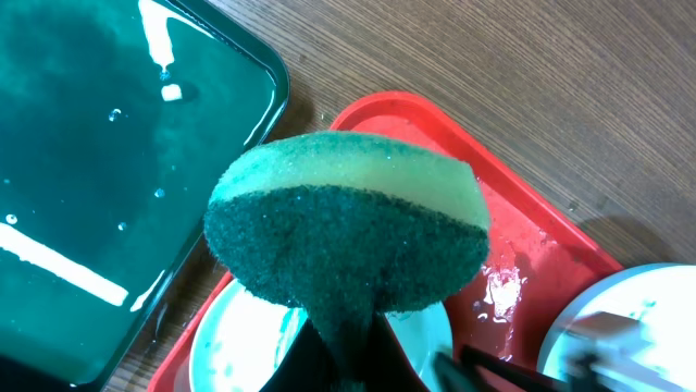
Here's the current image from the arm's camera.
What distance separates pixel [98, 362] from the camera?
Around 24.1 cm.
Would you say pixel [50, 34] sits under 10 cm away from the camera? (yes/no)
No.
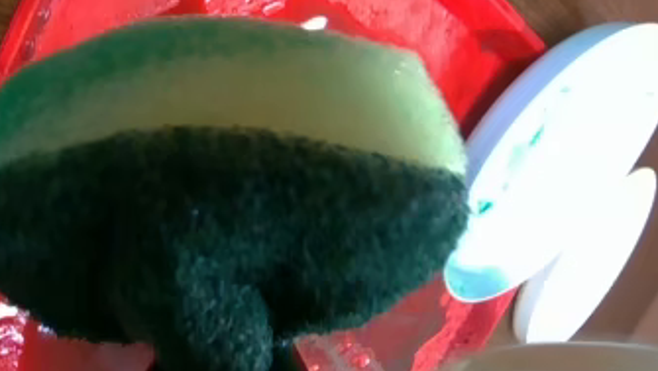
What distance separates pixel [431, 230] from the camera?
Around 8.2 cm.
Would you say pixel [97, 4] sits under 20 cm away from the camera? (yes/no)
Yes.
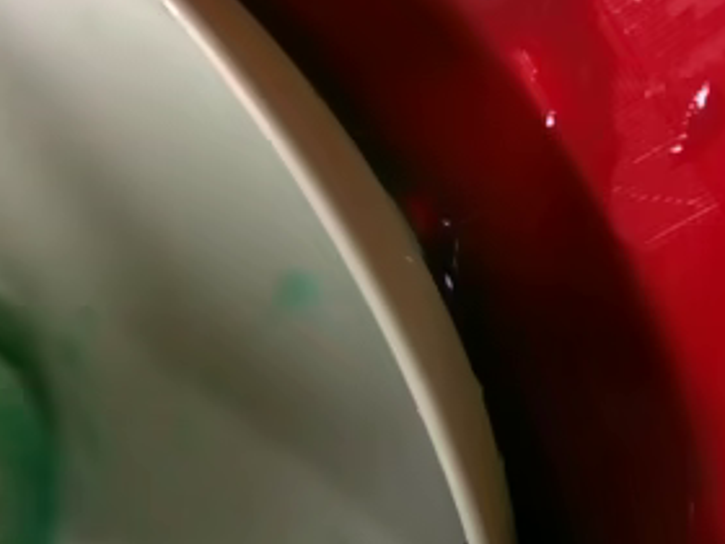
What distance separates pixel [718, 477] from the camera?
Around 7.9 cm.
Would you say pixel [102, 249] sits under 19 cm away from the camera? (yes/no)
Yes.
